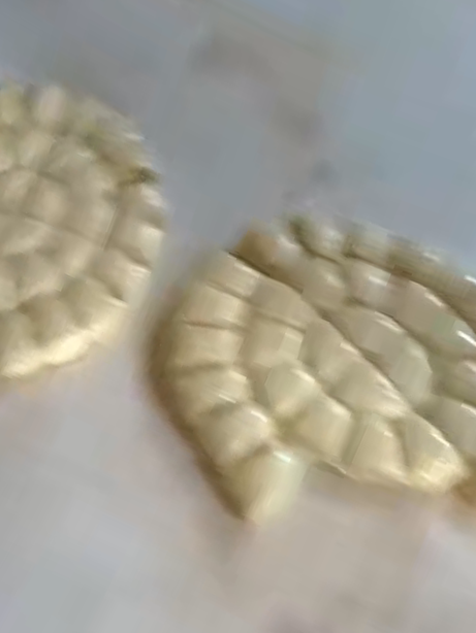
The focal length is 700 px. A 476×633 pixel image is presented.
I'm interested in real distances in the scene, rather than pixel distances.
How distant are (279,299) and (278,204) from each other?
0.150 metres

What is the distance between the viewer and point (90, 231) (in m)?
0.600

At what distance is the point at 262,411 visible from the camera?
521 mm

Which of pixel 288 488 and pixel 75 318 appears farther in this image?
pixel 75 318

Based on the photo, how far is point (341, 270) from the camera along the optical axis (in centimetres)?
59.5

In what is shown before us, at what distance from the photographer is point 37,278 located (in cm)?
56.9

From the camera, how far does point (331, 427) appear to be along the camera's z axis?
520 mm

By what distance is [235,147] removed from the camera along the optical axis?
77.9 cm

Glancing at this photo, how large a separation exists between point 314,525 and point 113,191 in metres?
0.332

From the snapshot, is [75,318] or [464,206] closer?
[75,318]

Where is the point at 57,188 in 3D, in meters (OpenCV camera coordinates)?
(-0.158, -0.109, 0.620)

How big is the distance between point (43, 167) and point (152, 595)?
1.246 ft

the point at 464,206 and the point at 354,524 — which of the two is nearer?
the point at 354,524

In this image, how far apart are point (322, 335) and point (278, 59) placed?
37.3 centimetres

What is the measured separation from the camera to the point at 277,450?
507 millimetres

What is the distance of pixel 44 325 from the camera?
549 millimetres

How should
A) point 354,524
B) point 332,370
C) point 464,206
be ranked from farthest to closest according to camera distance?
1. point 464,206
2. point 332,370
3. point 354,524

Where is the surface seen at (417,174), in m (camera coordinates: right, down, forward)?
(0.169, -0.131, 0.699)

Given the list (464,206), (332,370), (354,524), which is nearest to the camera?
(354,524)

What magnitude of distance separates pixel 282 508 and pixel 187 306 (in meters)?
0.177

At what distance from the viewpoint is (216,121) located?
79.2 centimetres

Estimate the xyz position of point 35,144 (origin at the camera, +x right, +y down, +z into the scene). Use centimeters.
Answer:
(-18.0, -14.9, 63.6)

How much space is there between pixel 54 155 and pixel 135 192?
8.7 centimetres
